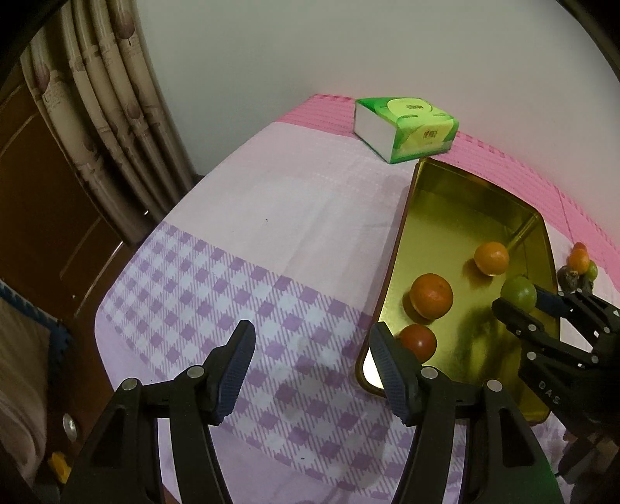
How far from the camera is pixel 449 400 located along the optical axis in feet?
0.187

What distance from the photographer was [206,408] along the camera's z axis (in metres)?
0.061

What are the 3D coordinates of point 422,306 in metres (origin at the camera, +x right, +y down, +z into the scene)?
(0.084, 0.034, 0.163)

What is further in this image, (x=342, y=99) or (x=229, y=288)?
(x=342, y=99)

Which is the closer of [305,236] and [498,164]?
[305,236]

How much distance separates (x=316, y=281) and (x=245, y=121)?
2.012 ft

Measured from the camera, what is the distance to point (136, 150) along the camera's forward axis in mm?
649

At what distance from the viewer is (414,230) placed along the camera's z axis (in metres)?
0.226

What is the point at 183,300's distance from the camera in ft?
0.653

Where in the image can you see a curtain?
(112, 116)

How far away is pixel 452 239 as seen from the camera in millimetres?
219

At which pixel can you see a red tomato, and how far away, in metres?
[421, 341], 0.147 metres

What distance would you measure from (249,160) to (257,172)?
0.113 ft

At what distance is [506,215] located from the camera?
0.216 meters

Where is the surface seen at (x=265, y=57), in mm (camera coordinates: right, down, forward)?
(-106, -474, 399)

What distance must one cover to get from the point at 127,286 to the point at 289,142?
0.947ft

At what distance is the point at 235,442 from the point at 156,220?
1.031 meters

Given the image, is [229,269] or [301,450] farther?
[229,269]

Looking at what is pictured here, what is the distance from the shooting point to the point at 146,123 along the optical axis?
2.073 ft

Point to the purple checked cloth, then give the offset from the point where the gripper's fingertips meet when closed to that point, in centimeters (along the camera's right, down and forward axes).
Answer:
[217, 295], offset (-8.3, -0.5, 7.0)
